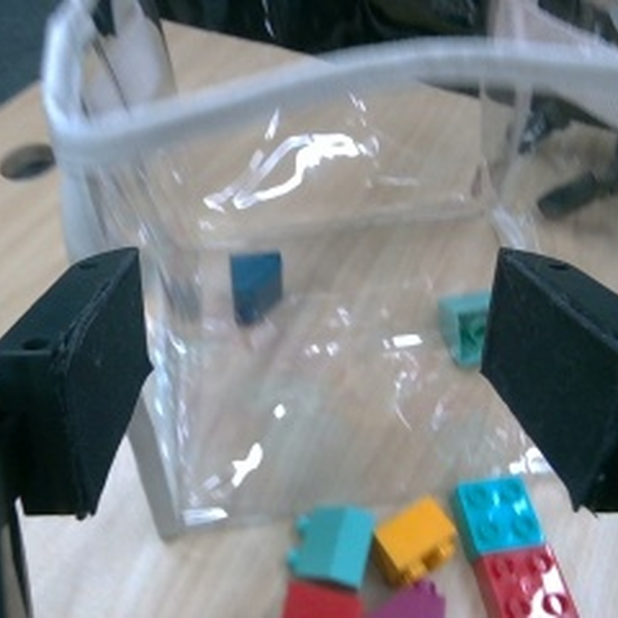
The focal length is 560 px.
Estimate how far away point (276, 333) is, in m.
0.34
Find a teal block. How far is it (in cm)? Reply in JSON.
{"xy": [462, 310], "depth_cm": 31.4}
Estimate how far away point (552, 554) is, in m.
0.24
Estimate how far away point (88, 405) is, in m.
0.08
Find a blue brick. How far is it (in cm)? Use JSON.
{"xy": [493, 508], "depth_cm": 25.7}
